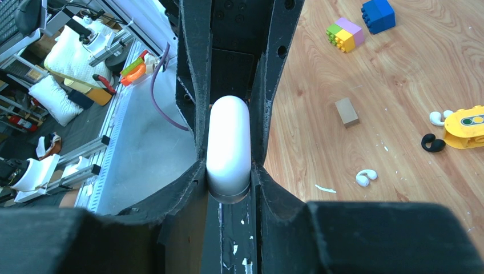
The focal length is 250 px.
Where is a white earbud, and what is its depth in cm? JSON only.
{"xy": [362, 179], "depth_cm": 34.4}
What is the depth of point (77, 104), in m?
3.712
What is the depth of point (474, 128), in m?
0.288
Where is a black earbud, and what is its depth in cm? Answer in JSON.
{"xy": [438, 145], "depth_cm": 31.6}
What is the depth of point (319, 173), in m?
0.391
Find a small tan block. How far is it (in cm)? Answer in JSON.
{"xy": [347, 111], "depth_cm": 40.9}
